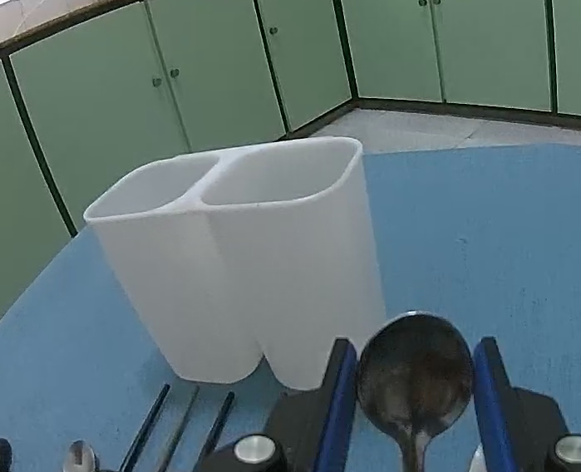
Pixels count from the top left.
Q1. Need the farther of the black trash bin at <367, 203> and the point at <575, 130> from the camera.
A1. I don't see any black trash bin in this image.

Q2. What is the distance between the camera and the white holder at <245, 253>?
A2. Roughly 0.24 m.

